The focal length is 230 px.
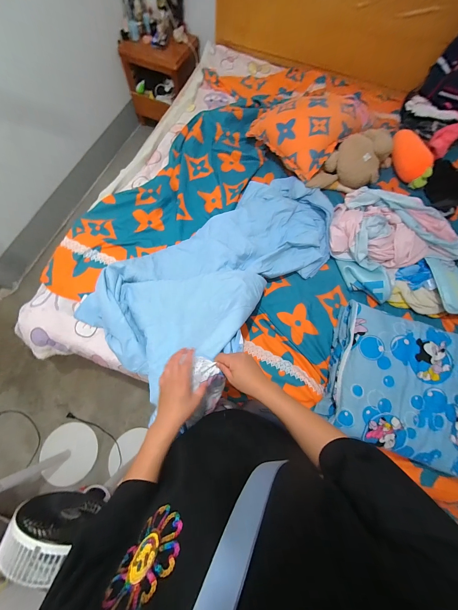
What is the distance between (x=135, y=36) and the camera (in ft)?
5.32

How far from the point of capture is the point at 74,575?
0.860 ft

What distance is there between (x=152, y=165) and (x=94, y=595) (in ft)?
4.71

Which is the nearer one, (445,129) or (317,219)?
(317,219)

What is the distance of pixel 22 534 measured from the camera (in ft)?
1.60

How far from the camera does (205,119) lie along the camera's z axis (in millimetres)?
1260

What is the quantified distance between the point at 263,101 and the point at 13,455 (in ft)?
7.99

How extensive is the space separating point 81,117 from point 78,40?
1.284 feet

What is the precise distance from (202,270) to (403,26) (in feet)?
6.26

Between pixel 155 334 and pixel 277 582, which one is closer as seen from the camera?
pixel 277 582

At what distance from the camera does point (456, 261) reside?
97.2 centimetres

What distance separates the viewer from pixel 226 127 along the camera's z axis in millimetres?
1280

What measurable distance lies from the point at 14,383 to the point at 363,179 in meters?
2.23

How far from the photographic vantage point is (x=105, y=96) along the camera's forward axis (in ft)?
5.58

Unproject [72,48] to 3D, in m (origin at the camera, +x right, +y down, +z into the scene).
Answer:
(-0.973, -1.595, 1.418)

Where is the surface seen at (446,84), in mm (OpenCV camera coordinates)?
(1153, -1171, 1208)

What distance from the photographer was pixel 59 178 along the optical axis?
161.9 centimetres

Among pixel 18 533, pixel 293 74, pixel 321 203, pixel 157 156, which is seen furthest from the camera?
pixel 293 74

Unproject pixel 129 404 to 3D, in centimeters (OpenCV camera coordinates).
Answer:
(-57.4, 57.8, 131.9)

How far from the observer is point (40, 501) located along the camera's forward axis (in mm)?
578

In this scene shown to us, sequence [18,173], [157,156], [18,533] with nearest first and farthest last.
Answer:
[18,533]
[157,156]
[18,173]

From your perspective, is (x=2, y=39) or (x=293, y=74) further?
(x=293, y=74)

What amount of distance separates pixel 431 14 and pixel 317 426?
2.14m
